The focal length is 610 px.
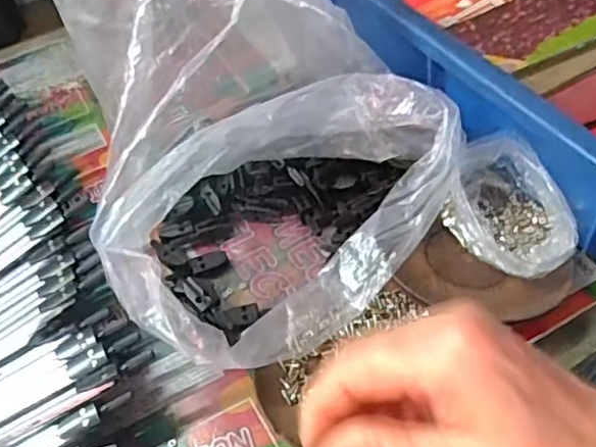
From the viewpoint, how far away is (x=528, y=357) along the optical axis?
0.195 meters

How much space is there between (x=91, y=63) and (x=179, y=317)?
0.626ft

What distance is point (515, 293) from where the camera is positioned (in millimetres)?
335

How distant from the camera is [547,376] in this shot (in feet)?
0.629

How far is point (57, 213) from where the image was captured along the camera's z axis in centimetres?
37.7

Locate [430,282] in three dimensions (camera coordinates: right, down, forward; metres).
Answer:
(0.076, 0.036, 0.341)

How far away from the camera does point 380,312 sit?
13.41 inches

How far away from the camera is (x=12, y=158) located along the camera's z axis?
0.411 m

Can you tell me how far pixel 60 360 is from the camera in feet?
1.028

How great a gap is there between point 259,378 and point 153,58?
184 mm

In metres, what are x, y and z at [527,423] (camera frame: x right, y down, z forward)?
(0.074, 0.065, 0.184)

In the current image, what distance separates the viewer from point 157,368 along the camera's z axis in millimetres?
346

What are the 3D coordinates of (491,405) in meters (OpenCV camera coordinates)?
(0.063, 0.060, 0.186)

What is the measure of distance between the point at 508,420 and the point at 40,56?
52.1 centimetres

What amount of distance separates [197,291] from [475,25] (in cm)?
31.3

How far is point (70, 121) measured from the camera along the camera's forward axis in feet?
1.656

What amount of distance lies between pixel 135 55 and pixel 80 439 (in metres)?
0.209
